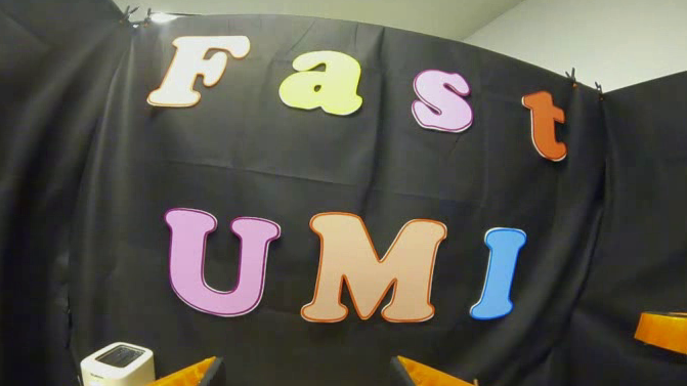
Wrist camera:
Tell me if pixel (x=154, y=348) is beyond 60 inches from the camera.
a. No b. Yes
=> a.
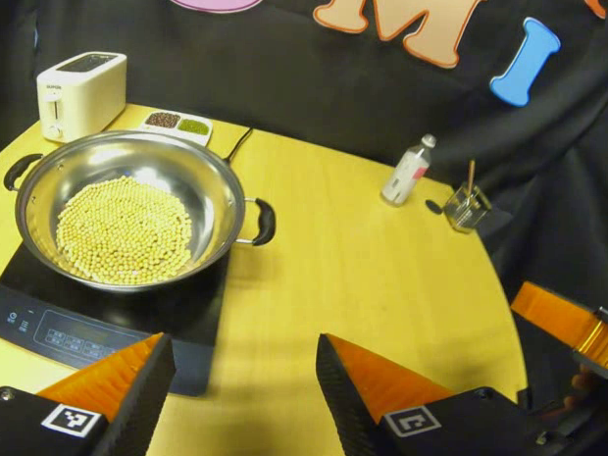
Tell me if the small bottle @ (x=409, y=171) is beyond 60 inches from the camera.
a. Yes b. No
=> b.
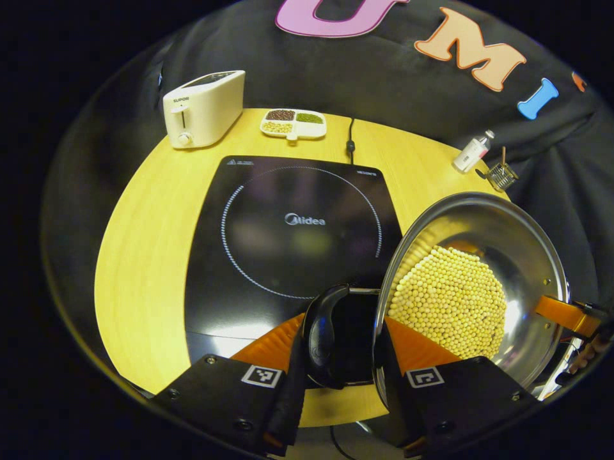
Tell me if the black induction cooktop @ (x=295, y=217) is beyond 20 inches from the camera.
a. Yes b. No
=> b.
